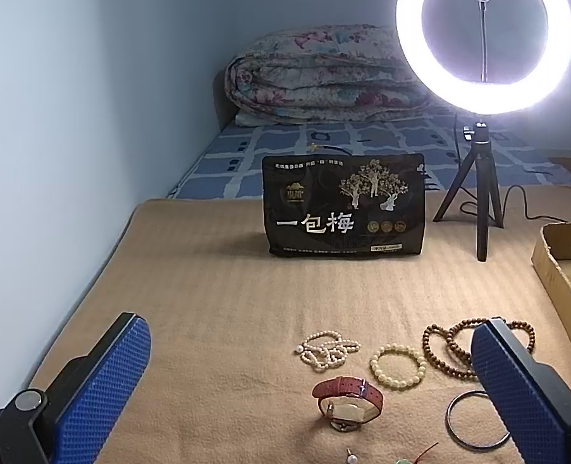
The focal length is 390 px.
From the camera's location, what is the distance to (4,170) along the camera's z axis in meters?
0.38

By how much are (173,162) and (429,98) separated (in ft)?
2.88

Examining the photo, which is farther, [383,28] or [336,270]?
[383,28]

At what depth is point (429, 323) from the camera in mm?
438

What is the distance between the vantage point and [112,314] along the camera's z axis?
0.49m

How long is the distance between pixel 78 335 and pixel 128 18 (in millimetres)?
577

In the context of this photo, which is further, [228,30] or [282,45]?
[228,30]

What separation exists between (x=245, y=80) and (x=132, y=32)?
0.58 metres

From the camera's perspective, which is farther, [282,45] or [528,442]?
[282,45]

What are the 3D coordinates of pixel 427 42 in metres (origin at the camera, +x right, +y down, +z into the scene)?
(0.193, -0.259, 0.465)

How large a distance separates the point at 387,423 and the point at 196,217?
0.51 m

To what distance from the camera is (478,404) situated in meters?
0.33

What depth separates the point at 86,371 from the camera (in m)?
0.08

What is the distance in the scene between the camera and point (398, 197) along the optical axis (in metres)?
0.54

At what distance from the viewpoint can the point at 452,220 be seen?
2.109 feet

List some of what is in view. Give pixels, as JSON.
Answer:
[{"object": "cream bead bracelet", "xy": [398, 366]}, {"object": "red-strapped wristwatch", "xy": [348, 398]}]

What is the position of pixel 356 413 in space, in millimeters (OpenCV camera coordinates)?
(65, 174, 338)

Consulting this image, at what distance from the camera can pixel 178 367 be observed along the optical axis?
1.345 ft
